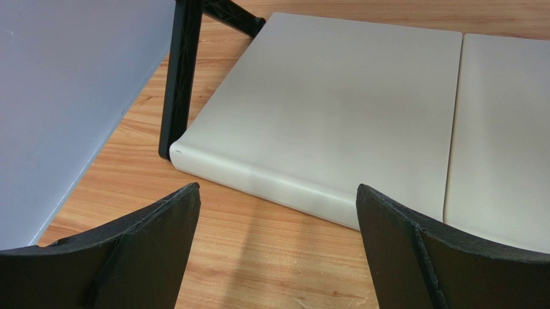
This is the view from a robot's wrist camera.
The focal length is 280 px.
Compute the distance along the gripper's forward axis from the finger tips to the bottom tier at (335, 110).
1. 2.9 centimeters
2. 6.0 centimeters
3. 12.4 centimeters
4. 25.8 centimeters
3. 12.4 centimeters

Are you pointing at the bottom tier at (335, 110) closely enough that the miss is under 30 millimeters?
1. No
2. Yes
1. No

